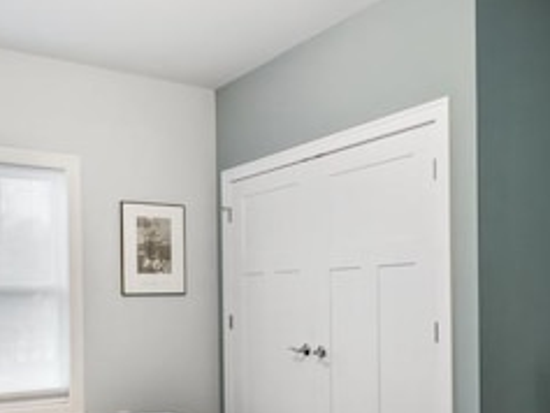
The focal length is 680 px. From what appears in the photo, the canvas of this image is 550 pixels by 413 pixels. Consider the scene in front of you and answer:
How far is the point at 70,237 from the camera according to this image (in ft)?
13.0

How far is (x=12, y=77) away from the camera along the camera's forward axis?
3912 millimetres

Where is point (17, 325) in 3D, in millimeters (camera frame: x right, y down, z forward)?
(-1470, 687, 3776)

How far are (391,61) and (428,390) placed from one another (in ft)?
5.08

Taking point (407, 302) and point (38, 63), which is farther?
point (38, 63)

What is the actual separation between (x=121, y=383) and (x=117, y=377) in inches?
2.1

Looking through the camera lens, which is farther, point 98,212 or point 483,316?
point 98,212

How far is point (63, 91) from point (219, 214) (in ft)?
4.00

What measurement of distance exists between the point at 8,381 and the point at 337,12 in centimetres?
266

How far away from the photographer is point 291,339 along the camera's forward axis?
381 centimetres

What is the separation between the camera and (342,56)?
3.65m

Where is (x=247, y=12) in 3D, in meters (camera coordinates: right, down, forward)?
(-0.14, -0.94, 3.54)

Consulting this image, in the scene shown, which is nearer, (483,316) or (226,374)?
(483,316)

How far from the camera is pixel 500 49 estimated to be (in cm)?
304

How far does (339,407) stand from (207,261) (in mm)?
1460

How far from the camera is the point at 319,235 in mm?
3674

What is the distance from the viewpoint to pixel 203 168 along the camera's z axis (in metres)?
4.57

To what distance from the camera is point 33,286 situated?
3.85 meters

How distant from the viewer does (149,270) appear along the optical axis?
4232mm

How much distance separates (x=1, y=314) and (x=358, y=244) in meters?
2.02

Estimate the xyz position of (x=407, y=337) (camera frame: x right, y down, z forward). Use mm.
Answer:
(612, 615, 3116)
